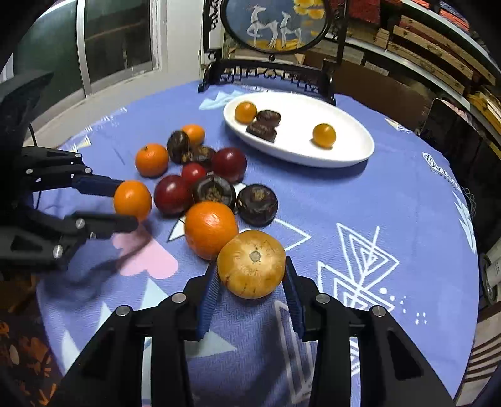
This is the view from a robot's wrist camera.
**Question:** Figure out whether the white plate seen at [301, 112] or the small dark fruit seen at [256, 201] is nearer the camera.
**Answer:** small dark fruit

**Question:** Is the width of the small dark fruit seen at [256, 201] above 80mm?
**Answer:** no

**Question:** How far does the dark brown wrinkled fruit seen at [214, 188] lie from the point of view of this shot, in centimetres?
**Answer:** 17.4

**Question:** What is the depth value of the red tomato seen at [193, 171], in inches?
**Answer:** 7.6

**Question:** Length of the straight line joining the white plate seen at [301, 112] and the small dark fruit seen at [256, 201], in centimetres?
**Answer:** 28.2

